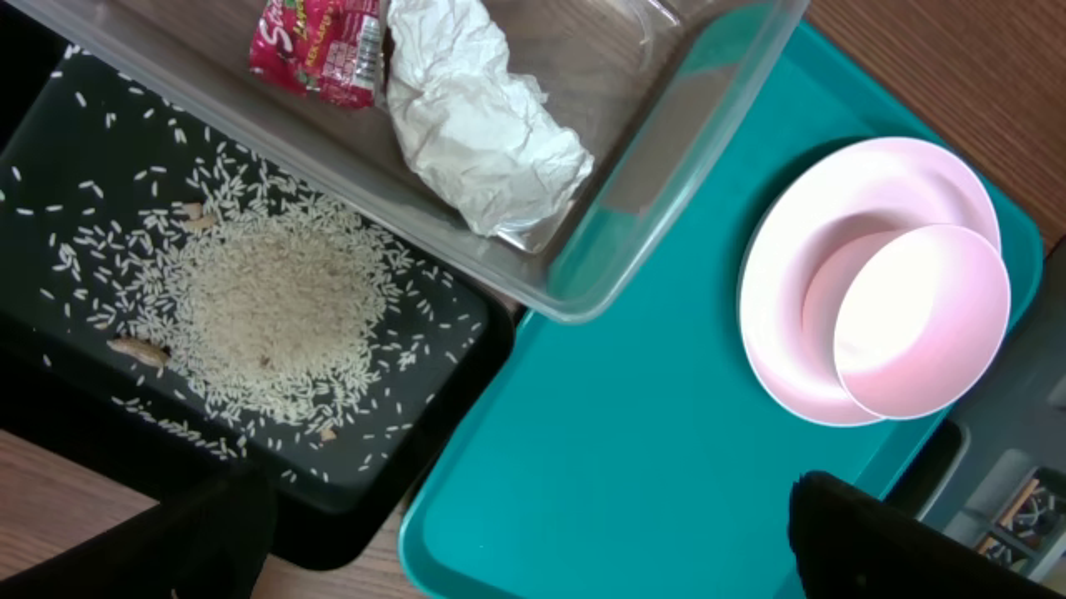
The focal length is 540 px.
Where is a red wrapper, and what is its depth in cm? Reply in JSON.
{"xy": [317, 42], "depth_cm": 25.8}
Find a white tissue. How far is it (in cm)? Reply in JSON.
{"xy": [490, 152], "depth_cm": 25.5}
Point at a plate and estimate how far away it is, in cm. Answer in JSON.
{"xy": [890, 183], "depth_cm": 33.9}
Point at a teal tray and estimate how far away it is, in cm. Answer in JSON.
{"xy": [627, 456], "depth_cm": 36.2}
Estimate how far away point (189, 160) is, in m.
0.273
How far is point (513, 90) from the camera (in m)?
0.250
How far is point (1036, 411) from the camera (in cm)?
34.7
